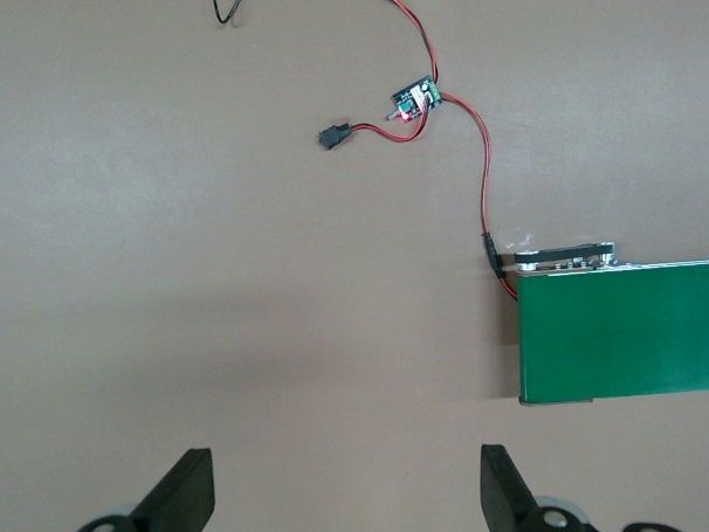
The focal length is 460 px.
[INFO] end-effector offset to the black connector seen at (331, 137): 0.045 m left; 0.203 m up; 0.385 m forward
